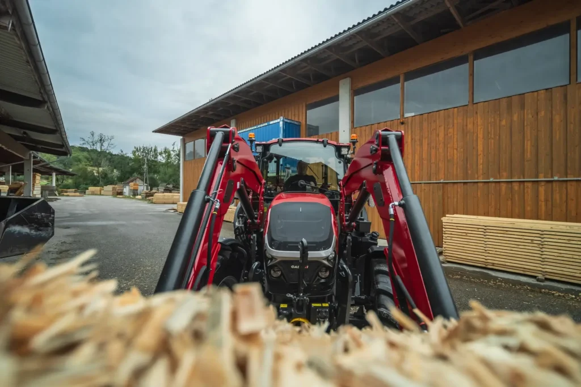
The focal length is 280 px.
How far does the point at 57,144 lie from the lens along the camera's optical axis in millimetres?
11047

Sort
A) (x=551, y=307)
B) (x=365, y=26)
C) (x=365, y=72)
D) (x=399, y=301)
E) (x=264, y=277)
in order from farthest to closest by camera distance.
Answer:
1. (x=365, y=72)
2. (x=365, y=26)
3. (x=551, y=307)
4. (x=264, y=277)
5. (x=399, y=301)

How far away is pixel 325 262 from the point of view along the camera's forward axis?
8.00 ft

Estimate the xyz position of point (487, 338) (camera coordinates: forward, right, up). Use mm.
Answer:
(841, 591, -435)

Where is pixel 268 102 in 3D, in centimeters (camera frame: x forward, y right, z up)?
(1180, -94, 384)

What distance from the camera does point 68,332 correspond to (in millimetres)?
659

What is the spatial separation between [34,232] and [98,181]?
72590mm

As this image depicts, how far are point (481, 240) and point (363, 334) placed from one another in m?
5.81

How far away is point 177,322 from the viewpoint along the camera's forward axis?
69cm

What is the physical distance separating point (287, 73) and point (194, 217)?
8.63 metres

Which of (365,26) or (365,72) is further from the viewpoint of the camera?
(365,72)

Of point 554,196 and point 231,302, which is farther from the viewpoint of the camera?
point 554,196

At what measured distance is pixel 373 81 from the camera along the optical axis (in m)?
8.34

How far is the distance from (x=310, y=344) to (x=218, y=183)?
5.24 feet

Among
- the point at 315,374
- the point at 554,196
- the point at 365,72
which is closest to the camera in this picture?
the point at 315,374

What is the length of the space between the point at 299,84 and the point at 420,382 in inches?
419

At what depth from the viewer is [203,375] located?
604 millimetres

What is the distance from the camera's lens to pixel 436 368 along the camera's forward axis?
675 mm

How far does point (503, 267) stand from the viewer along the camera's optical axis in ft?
17.6

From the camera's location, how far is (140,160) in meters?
64.2

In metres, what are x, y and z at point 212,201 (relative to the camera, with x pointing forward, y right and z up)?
(2.12, -0.59, -0.06)

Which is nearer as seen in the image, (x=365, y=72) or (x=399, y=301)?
(x=399, y=301)

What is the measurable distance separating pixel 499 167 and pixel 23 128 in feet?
43.1
